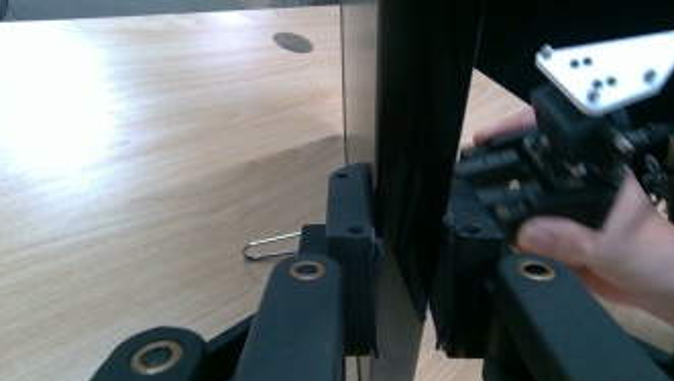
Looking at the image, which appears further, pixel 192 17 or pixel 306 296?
pixel 192 17

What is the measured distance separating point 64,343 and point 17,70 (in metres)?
0.248

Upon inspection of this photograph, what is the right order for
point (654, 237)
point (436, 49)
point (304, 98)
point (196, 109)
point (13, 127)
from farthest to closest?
point (304, 98) > point (196, 109) > point (13, 127) > point (654, 237) > point (436, 49)

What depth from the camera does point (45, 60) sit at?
37.6cm

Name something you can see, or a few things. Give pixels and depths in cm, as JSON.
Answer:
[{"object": "thin panel", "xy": [398, 186], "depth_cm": 7.8}]

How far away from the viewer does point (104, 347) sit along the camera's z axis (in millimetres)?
224

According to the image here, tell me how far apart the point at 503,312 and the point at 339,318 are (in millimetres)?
28

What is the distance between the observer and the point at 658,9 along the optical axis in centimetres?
96.2

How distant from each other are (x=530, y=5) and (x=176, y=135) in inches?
45.86

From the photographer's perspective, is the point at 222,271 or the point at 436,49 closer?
the point at 436,49

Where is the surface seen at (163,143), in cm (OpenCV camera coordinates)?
(-13.2, -3.6, 34.3)

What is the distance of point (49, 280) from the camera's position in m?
0.241

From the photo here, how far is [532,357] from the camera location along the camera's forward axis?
0.195ft

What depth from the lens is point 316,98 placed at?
0.456 metres

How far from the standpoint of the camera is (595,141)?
8.37 inches

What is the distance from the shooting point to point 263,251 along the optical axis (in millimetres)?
296

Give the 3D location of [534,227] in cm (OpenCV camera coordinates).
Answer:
(10.7, 2.0, 23.6)
